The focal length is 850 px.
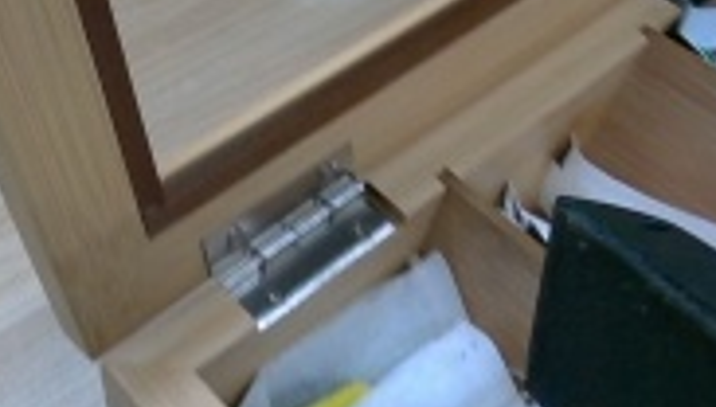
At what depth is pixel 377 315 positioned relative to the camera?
0.183 metres

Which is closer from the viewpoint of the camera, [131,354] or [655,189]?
[131,354]

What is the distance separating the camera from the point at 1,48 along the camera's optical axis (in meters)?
0.110

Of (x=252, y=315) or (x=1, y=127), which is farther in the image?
(x=252, y=315)

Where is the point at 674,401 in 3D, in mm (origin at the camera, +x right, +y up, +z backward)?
(30, -19, -88)

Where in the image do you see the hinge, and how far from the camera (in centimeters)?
(291, 228), 16.6 centimeters

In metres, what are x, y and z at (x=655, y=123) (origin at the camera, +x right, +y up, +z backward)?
(0.068, 0.018, -0.221)

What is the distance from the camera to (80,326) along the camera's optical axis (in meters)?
0.141

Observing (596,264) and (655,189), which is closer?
(596,264)

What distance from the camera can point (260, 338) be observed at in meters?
0.159

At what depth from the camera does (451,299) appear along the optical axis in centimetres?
18.9

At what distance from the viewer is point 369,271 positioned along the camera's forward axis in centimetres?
17.9

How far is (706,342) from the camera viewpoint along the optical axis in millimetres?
84

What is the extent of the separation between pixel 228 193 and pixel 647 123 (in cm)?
11.4

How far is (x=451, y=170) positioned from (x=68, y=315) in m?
0.085

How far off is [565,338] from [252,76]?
0.206 meters

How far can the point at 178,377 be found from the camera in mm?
144
